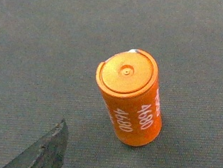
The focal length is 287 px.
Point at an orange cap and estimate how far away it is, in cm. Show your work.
Pixel: (129, 99)
Edge pixels: (107, 108), (158, 89)
Size in pixels = sqrt((158 - 107)^2 + (108 - 89)^2) = 54 px
Real size ≈ 4.1 cm
Depth = focal length * real size / size in pixels = 287 * 4.1 / 54 = 21.8 cm
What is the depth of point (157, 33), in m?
0.368
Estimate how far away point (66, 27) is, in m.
0.388
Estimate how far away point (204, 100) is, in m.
0.289
